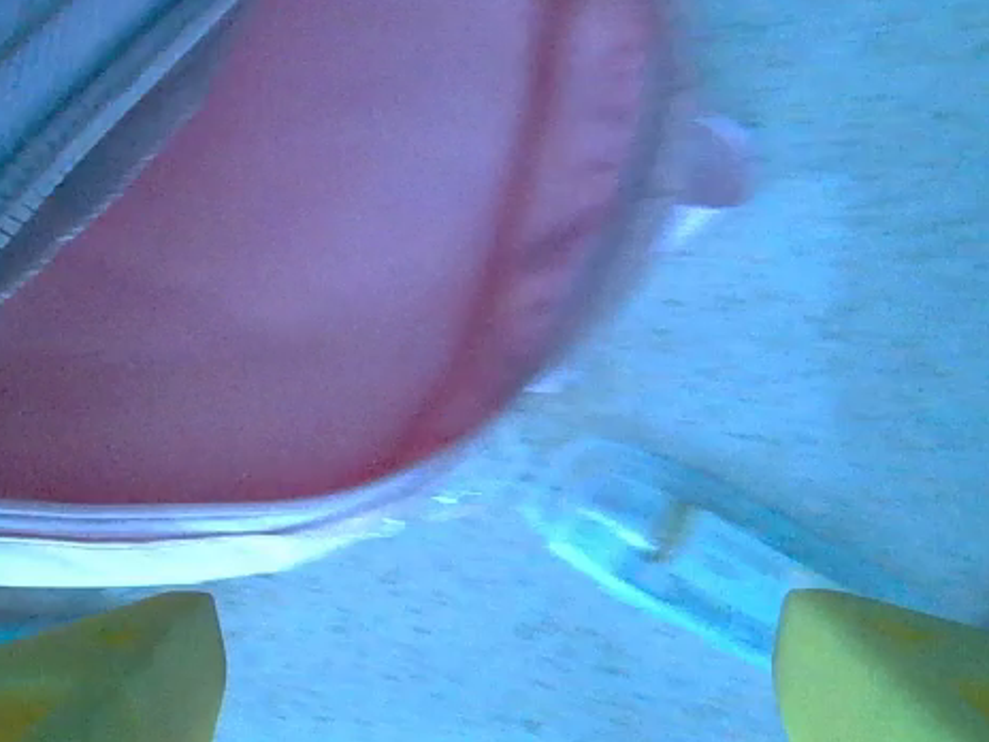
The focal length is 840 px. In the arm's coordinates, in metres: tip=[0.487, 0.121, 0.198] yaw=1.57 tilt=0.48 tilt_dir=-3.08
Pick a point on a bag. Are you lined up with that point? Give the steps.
Bag: pixel (241, 135)
Spot straight below the gripper: (515, 439)
Gap right in the image ≈ -0.087 m
Gap up in the image ≈ 0.102 m
Image right, in the arm's axes = (cos(yaw), sin(yaw)) = (cos(1.57), sin(1.57)) = (0.001, 1.000)
Image up, in the arm's axes = (-sin(yaw), cos(yaw)) = (-1.000, 0.001)
Move = gap right · image right + gap up · image up = -0.087 · (0.001, 1.000) + 0.102 · (-1.000, 0.001) = (-0.102, -0.087) m
Goal = tip + move = (0.487, 0.121) + (-0.102, -0.087) = (0.385, 0.034) m
Distance to move = √((-0.102)² + (-0.087)²) = 0.134 m
Lined up (within 0.02 m)? 0.134 ≥ 0.02, so no
